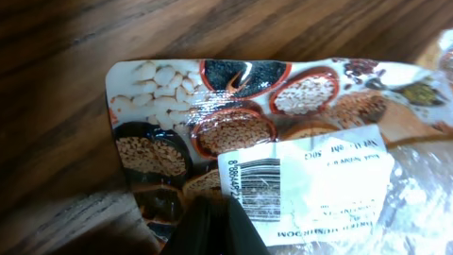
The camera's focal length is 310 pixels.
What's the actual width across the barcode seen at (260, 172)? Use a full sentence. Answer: Width-wise, the barcode seen at (260, 172) comes in at 0.011 meters.
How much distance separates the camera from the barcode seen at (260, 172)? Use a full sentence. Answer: The camera sees the barcode seen at (260, 172) at a depth of 0.088 meters.
